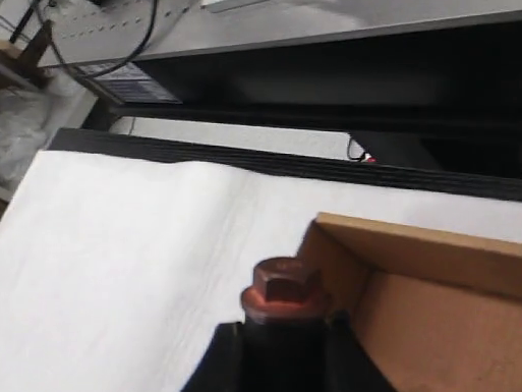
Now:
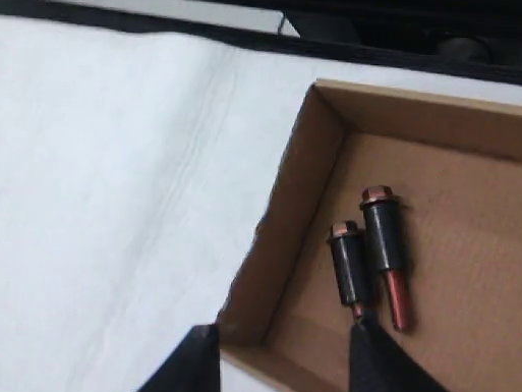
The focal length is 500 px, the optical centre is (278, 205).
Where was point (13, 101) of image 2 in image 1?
[58, 234]
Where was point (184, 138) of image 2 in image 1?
[197, 277]
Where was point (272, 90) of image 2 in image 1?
[289, 220]
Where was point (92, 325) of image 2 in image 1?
out of view
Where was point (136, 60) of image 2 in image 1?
[164, 190]
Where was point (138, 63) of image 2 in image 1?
[166, 193]
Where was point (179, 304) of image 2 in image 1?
out of view
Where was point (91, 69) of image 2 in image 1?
[124, 201]
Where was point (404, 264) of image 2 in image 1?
out of view
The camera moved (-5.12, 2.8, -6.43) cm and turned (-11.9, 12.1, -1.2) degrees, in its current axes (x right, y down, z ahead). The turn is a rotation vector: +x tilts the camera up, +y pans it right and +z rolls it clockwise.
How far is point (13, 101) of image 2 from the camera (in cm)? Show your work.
Same point in image 1: (58, 234)
Lens distortion: small
With the camera's turn undone = (58, 234) rotated by (11.9, -12.1, 1.2) degrees = (-87, 120)
Shift in x = -87 − 13 = -100 px
Pixels from centre = -87 − 278 = -365 px
Depth = (focal length × move right − pixels from centre × move ahead) ÷ shift = (500 × (-5.12) − (-365) × (-6.43)) ÷ (-100) = (-2560 − 2346.95) ÷ (-100) = -4906.95 ÷ (-100) = 49.1 cm
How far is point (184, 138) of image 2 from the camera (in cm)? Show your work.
Same point in image 1: (197, 277)
Lens distortion: small
With the camera's turn undone = (197, 277) rotated by (11.9, -12.1, 1.2) degrees = (83, 170)
Shift in x = 83 − 184 = -101 px
Pixels from centre = 83 − 278 = -195 px
Depth = (focal length × move right − pixels from centre × move ahead) ÷ shift = (500 × (-5.12) − (-195) × (-6.43)) ÷ (-101) = (-2560 − 1253.85) ÷ (-101) = -3813.85 ÷ (-101) = 37.8 cm
